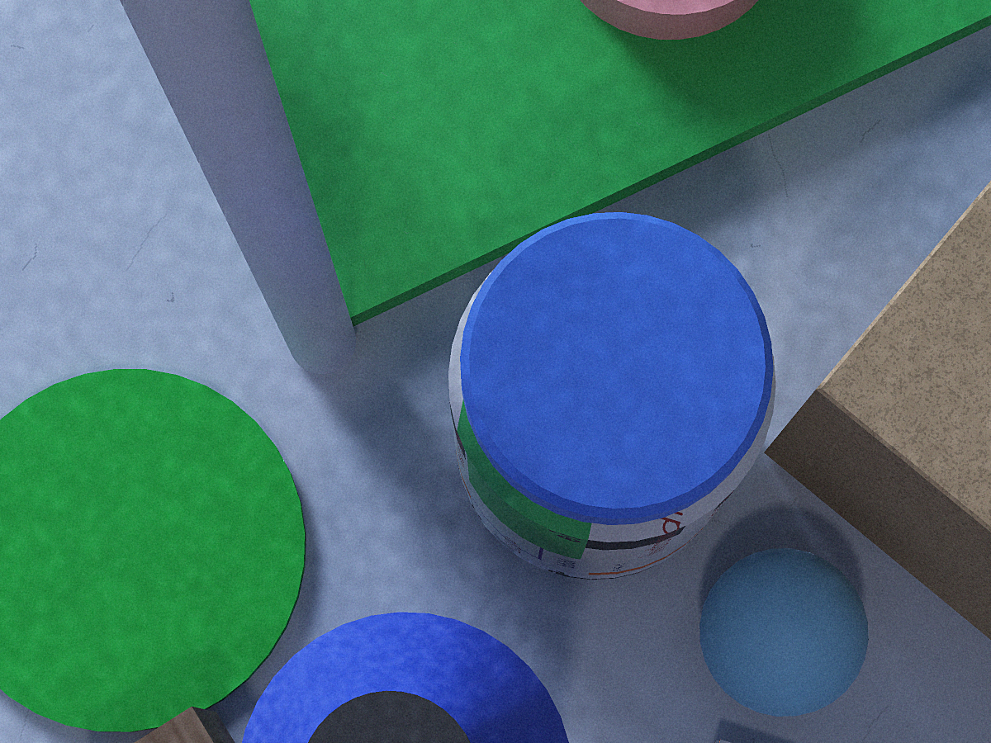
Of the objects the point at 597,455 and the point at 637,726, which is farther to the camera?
the point at 637,726

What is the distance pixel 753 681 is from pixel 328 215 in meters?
0.169

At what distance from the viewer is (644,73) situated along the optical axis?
1.838 feet

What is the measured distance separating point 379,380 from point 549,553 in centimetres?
8.4

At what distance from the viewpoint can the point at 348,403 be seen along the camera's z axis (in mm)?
553

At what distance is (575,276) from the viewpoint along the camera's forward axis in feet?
1.456

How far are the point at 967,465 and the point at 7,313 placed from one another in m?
0.264

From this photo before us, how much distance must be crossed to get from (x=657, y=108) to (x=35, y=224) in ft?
0.575

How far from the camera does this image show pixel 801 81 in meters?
0.560

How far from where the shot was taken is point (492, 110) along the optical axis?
55.8cm

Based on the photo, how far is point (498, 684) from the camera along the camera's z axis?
386 millimetres

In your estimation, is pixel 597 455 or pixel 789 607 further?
pixel 789 607

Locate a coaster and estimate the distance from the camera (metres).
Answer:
(140,549), 0.541 metres

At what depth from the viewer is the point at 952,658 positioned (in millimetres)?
540

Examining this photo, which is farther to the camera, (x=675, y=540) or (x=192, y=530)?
(x=192, y=530)

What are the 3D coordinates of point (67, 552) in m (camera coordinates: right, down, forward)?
(-0.114, 0.048, 0.541)

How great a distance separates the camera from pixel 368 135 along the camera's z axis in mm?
557

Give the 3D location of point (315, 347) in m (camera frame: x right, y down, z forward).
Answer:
(-0.046, -0.006, 0.521)

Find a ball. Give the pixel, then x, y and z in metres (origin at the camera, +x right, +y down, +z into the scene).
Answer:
[784,632], at (0.071, 0.064, 0.499)
